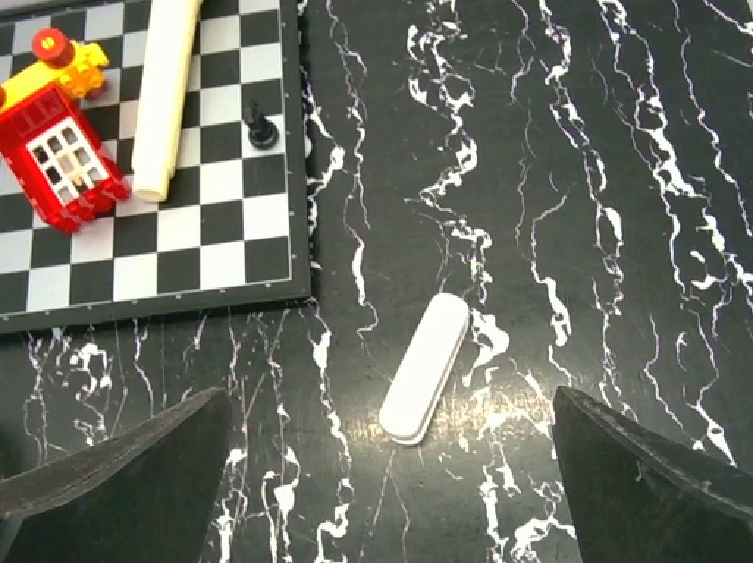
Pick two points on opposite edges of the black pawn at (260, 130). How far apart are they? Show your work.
True size ≈ 2.9 cm
Endpoints: (249, 116), (272, 145)
Size in the image = √((272 - 249)² + (145 - 116)²) = 37 px
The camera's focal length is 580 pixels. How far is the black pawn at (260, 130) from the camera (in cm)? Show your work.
Distance = focal length · true size / size in the image = 580 · 2.9 / 37 = 45.5 cm
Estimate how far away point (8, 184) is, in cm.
48.1
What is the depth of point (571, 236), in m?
0.438
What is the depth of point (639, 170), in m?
0.444
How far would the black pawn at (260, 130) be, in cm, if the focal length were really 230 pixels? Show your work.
Distance = focal length · true size / size in the image = 230 · 2.9 / 37 = 18.0 cm
